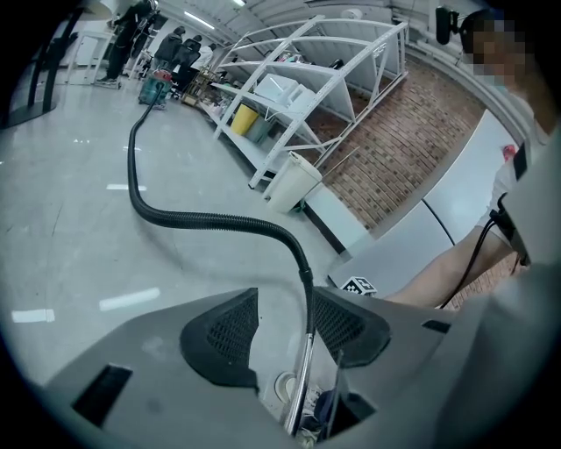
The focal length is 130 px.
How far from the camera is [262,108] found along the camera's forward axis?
3.420 feet

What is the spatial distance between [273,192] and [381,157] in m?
1.036

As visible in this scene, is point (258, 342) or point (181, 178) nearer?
point (258, 342)

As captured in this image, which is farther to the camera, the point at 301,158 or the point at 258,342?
the point at 301,158

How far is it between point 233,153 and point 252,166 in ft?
0.865

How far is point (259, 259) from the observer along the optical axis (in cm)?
54.8

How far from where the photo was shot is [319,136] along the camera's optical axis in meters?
1.276

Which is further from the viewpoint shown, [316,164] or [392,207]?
[316,164]

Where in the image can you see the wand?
(301, 376)

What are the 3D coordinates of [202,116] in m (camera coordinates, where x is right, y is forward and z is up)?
(-1.392, 1.699, 1.866)

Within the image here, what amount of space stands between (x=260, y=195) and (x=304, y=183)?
34.0 cm

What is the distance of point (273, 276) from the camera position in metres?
0.526

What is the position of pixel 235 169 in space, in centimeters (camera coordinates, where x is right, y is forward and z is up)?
(-40.0, 101.8, 45.3)

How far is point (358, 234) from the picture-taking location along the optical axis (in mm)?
1127

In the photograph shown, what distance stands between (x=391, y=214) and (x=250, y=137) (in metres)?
1.598

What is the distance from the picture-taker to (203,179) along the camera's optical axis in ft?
2.191

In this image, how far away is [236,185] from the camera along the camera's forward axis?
854 mm

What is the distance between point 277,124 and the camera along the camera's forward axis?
5.126 ft
